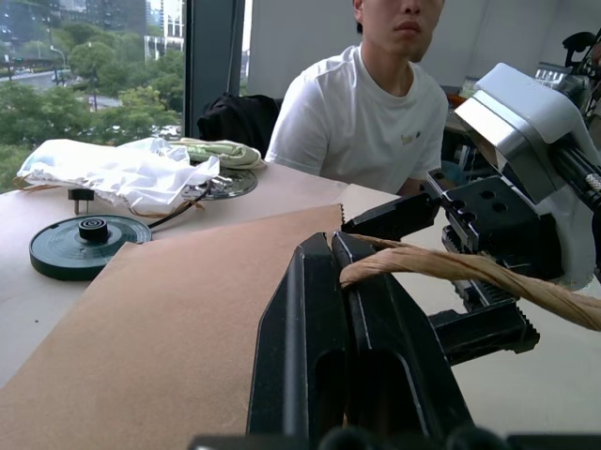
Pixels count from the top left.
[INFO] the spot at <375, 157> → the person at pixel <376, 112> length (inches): 4
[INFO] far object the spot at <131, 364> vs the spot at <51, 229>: spot at <51, 229>
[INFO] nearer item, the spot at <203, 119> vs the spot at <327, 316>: spot at <327, 316>
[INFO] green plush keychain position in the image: not in this picture
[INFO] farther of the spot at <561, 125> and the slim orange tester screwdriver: slim orange tester screwdriver not visible
